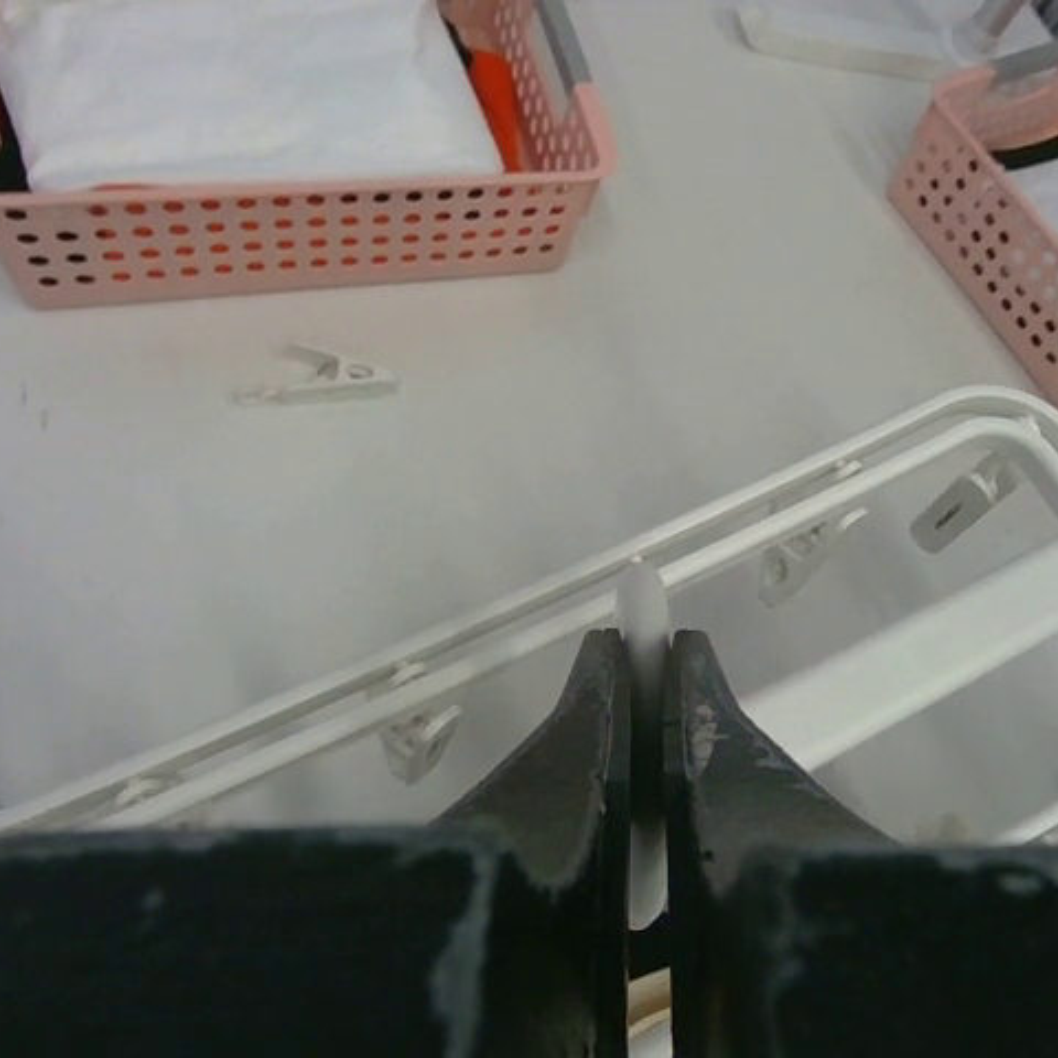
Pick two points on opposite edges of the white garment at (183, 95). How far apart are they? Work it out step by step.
Actual size: about 21.2 cm
Endpoints: (5, 95), (474, 95)
Size in pixels = 474 - 5 = 469 px
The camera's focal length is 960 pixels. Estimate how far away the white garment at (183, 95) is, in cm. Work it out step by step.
Distance = focal length * actual size / size in pixels = 960 * 21.2 / 469 = 43.4 cm
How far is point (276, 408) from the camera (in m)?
0.460
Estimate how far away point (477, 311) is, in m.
0.515
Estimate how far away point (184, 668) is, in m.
0.400
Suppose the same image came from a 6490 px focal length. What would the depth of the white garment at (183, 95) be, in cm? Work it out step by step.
Distance = focal length * actual size / size in pixels = 6490 * 21.2 / 469 = 293.4 cm
